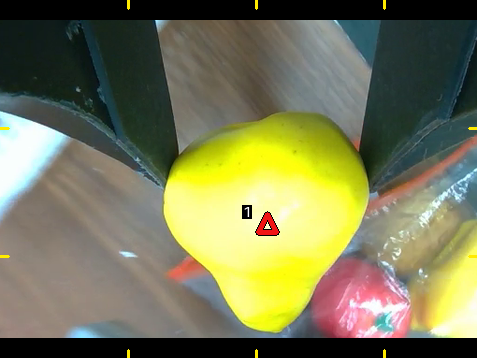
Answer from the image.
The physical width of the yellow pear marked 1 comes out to 65 mm.
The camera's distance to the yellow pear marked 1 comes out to 112 mm.
